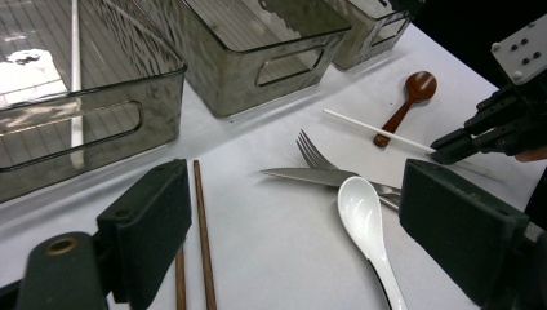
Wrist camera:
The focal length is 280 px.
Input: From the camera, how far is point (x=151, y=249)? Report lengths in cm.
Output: 7.0
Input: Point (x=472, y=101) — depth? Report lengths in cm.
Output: 43.5
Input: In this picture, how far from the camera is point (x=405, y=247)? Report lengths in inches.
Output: 9.7
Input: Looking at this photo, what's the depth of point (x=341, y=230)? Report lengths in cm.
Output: 23.8
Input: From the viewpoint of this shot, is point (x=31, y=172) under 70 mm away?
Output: No
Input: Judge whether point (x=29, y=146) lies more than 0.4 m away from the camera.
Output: No
